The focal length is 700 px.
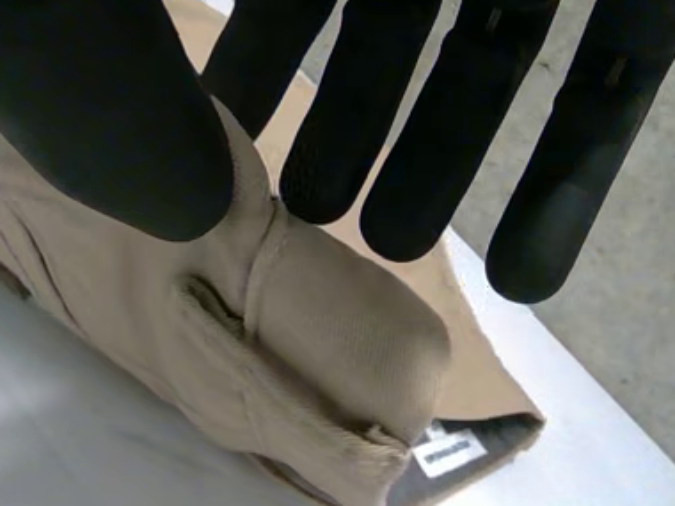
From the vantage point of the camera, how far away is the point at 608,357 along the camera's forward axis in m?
0.66

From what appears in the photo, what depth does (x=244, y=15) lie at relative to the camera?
143 millimetres

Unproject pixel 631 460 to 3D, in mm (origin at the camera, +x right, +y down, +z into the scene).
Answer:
(238, 169, 567)

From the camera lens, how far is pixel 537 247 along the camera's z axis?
129mm

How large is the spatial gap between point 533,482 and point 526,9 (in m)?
0.34

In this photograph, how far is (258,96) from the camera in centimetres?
14.5

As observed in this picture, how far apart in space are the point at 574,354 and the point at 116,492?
54.7 cm

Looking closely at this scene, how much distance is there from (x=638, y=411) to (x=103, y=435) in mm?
566

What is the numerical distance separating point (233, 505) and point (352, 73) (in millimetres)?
165

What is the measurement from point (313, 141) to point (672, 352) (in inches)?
23.41

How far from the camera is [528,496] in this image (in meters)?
0.39

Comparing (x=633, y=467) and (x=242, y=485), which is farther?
(x=633, y=467)

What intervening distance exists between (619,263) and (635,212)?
0.05 meters

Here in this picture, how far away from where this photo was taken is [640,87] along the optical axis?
0.13 metres

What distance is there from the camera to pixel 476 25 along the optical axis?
5.29 inches

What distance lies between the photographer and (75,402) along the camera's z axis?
22.6 centimetres

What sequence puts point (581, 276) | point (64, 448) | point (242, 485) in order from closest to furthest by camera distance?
point (64, 448)
point (242, 485)
point (581, 276)

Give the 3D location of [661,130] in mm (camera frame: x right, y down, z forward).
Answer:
(281, -106, 621)

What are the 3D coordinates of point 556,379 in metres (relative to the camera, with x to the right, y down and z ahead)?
(0.183, 0.106, 0.587)

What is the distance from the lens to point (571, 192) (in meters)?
0.13

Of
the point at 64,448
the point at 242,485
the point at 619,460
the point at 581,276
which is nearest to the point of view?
the point at 64,448

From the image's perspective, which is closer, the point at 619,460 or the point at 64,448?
the point at 64,448
